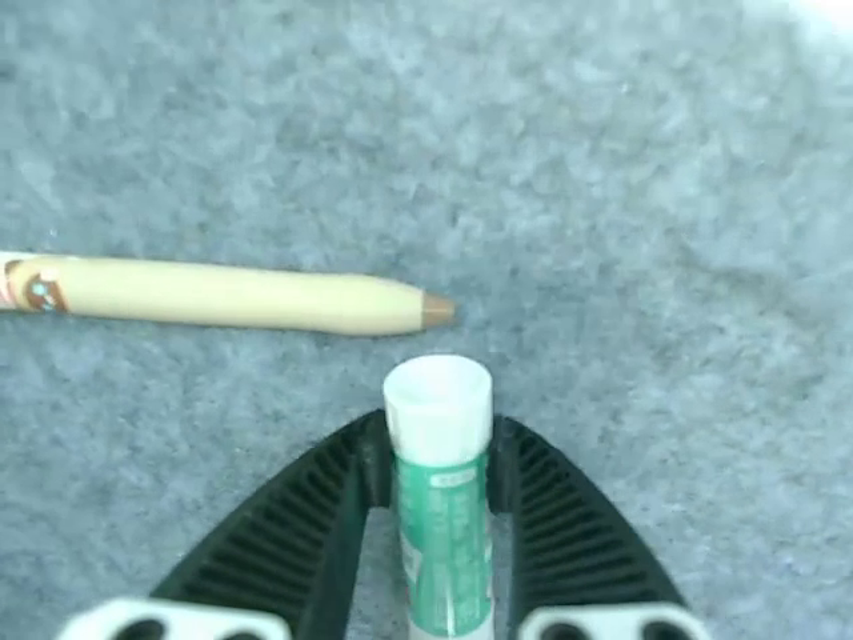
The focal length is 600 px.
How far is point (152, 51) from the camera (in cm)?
9.7
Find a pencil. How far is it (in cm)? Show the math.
Position in the image: (228, 295)
Endpoints: (224, 325), (228, 266)
Size in pixels = sqrt((228 - 224)**2 + (325 - 266)**2) = 59 px
Physical size ~ 1.1 cm
Depth = focal length * physical size / size in pixels = 600 * 1.1 / 59 = 11.2 cm
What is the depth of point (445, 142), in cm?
10.1
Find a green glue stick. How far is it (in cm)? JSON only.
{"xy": [440, 535], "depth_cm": 11.7}
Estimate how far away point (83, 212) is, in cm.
11.0
